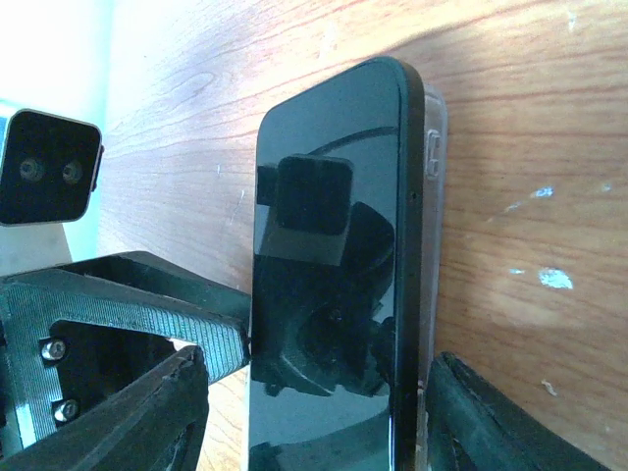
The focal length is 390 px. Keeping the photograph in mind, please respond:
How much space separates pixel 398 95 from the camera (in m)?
0.085

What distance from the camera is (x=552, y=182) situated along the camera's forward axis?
0.079m

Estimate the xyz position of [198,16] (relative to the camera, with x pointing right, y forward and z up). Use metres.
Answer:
(-0.072, 0.237, 0.136)

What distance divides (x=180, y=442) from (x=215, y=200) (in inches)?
5.64

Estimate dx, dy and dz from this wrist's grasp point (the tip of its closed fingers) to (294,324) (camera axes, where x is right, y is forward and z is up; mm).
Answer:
(-7, 19, 6)

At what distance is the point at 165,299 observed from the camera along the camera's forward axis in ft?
0.433

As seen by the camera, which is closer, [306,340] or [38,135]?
[306,340]

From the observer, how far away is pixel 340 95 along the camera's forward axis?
10.1 cm

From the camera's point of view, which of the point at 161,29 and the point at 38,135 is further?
the point at 161,29

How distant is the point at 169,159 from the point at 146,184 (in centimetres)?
5.6

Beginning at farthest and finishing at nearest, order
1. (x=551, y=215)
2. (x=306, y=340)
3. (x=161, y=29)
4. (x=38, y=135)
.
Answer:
(x=161, y=29)
(x=38, y=135)
(x=306, y=340)
(x=551, y=215)

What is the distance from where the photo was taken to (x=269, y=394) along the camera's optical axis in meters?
0.126

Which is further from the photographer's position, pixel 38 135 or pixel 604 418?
pixel 38 135

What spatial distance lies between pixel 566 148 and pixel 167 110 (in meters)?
0.266

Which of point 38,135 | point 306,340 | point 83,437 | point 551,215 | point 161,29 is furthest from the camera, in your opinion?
point 161,29

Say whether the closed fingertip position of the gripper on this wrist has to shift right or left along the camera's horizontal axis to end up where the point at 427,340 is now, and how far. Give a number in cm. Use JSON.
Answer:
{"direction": "right", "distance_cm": 2.7}

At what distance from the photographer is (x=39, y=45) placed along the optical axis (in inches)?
18.62

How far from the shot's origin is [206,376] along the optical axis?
0.319ft

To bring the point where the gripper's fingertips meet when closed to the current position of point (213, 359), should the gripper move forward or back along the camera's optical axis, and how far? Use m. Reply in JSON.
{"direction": "forward", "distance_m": 0.031}

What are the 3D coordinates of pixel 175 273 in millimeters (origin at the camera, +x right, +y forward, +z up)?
(-58, 162, -17)

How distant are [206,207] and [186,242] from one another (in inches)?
1.37

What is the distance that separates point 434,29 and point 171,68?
0.228 meters

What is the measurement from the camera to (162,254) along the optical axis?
0.905 feet

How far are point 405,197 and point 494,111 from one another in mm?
31

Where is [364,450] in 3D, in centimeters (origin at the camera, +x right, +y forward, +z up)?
(1.2, 9.2, -5.3)

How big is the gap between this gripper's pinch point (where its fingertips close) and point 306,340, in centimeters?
1.5

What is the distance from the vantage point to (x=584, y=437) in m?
0.073
